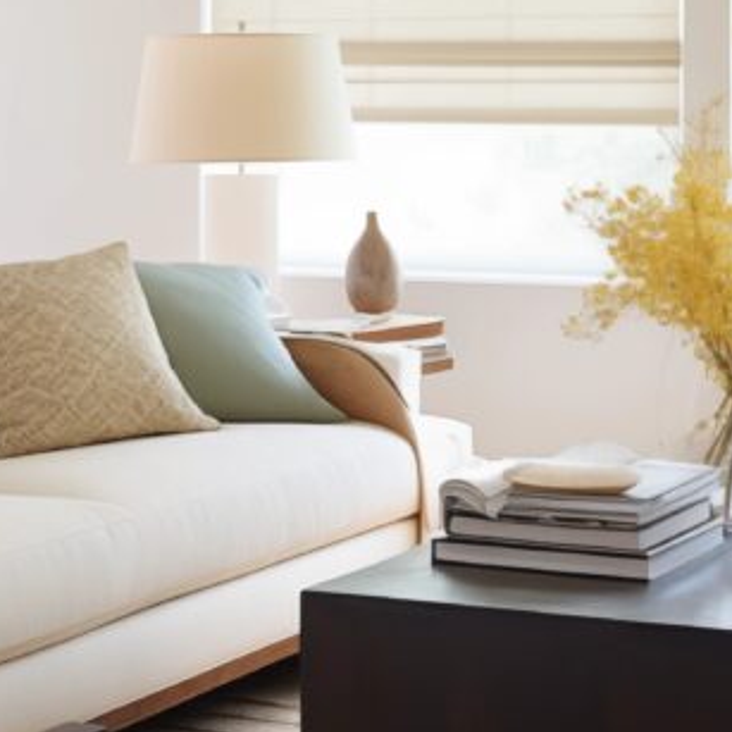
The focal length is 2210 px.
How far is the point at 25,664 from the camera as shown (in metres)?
3.56

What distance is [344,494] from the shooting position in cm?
451

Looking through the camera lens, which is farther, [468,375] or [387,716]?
[468,375]

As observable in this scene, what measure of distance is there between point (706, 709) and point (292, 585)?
4.37ft

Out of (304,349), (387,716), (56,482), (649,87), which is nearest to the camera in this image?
(387,716)

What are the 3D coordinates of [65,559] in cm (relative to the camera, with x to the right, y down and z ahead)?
(-49, 31, 363)

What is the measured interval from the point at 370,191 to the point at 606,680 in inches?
142

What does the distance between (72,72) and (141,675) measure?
11.0ft

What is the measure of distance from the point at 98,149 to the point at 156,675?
3.17 metres

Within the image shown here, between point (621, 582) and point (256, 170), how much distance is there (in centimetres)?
353

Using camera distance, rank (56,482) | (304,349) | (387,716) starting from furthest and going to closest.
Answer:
1. (304,349)
2. (56,482)
3. (387,716)

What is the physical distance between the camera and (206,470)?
417cm

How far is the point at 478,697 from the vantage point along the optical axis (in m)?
3.30

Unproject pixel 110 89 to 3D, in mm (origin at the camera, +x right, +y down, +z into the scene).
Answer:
(-783, -848, 6768)

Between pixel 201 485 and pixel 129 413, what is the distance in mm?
476

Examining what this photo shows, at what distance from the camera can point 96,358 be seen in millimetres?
4488

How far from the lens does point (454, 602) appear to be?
3.33 metres

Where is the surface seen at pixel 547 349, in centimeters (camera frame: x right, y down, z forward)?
(52, -5, 632)

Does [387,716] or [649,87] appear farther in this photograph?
[649,87]

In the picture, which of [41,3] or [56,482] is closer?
[56,482]

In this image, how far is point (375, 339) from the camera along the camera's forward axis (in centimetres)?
564

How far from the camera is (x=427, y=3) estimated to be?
6.39m

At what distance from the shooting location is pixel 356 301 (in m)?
5.84
